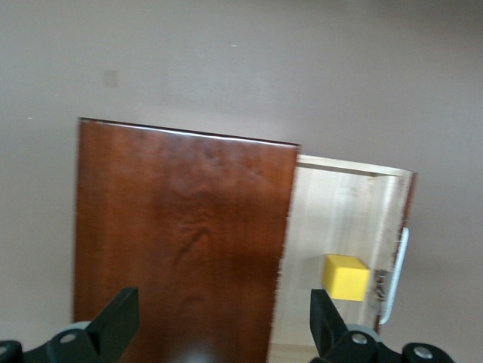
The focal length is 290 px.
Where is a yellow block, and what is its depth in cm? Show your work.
Location: (344, 275)
Endpoints: (322, 275), (368, 280)
Apparent span = sqrt((368 - 322)**2 + (280 - 275)**2) = 46 px
Actual span ~ 6.6 cm
Depth = focal length * actual span / apparent span = 290 * 6.6 / 46 = 41.6 cm
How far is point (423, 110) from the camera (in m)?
0.54
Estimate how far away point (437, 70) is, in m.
0.53
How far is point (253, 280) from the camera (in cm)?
36.4
